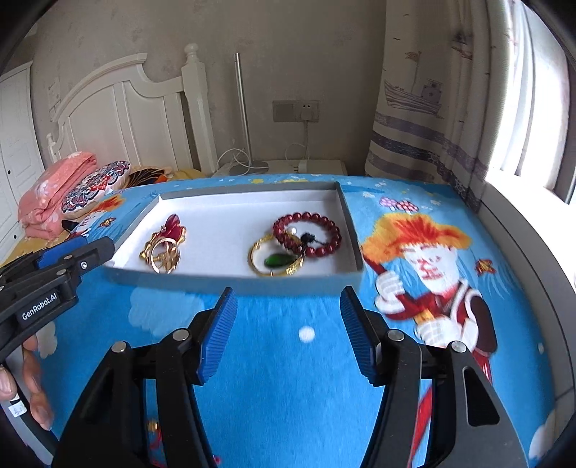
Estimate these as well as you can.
<question>Camera distance of pixel column 441, row 231 in cm?</question>
<answer>25.5 cm</answer>
<question>Camera distance of the blue cartoon bedspread at pixel column 288, row 360 in cm?</question>
<answer>15.1 cm</answer>
<question>Camera distance of the shallow white tray at pixel column 230, row 201 in cm?</question>
<answer>32.2 cm</answer>
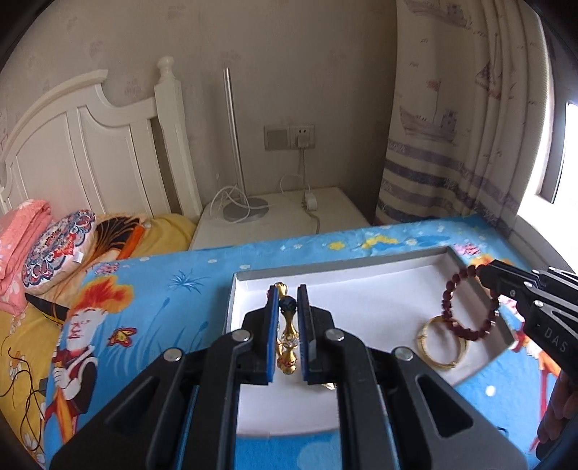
<question>Camera distance of the white tray at pixel column 361, row 293 in cm?</question>
<answer>24.0 cm</answer>
<question>Camera distance of the blue cartoon-print cloth at pixel column 163, row 300 in cm?</question>
<answer>23.5 cm</answer>
<question>Camera distance of pixel column 456, row 227 in cm?</question>
<answer>34.0 cm</answer>
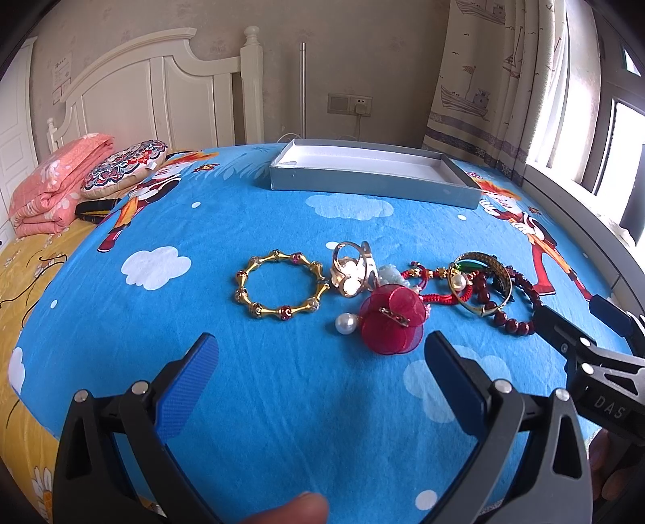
<question>Camera distance of the bed at pixel column 281, row 403 in cm?</question>
<answer>12.0 cm</answer>
<question>Camera distance of the loose-looking pearl at pixel column 346, row 323 in cm?</question>
<answer>15.0 cm</answer>
<question>Camera distance of the shallow grey box at pixel column 374, row 186 in cm?</question>
<answer>29.1 cm</answer>
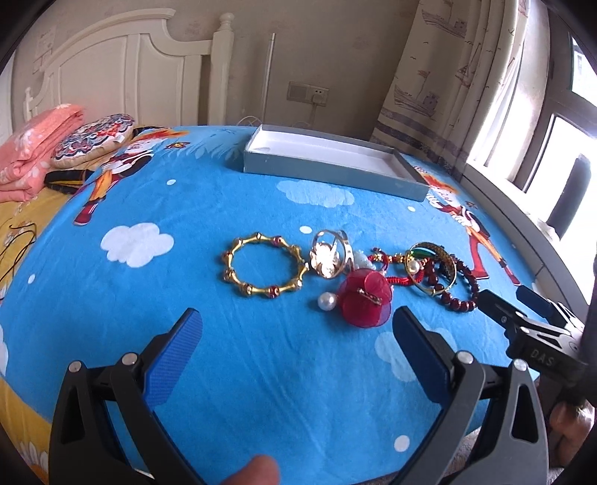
<question>Camera distance of the pearl at pixel column 325, row 300 in cm?</question>
<answer>16.3 cm</answer>
<question>Camera distance of the red flower brooch at pixel column 366, row 299 in cm?</question>
<answer>15.5 cm</answer>
<question>Camera distance of the empty grey box at pixel column 328, row 164 in cm?</question>
<answer>29.4 cm</answer>
